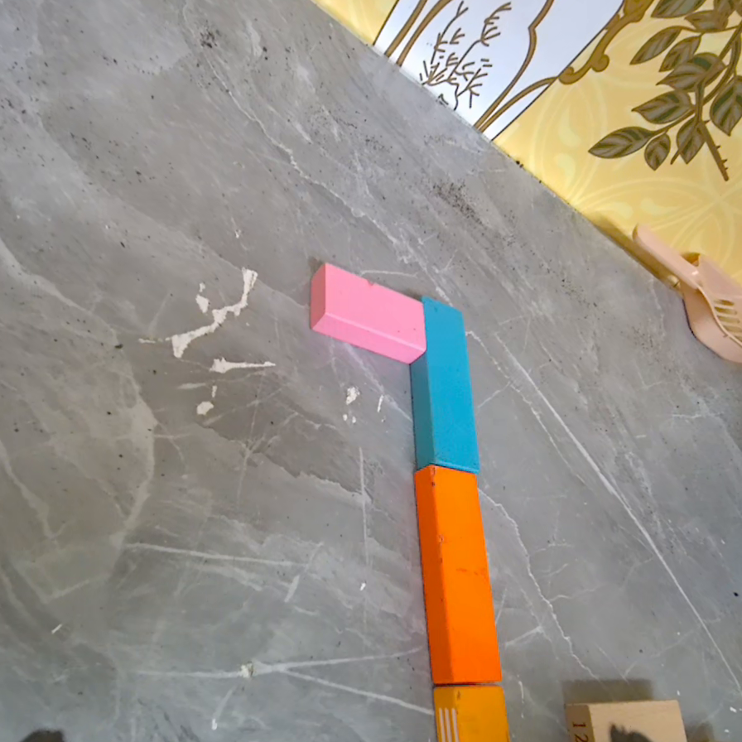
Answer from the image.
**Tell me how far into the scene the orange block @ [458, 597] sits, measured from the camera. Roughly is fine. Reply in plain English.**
In camera coordinates, the orange block @ [458, 597] has a depth of 24 cm.

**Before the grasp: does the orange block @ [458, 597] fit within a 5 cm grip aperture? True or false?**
True

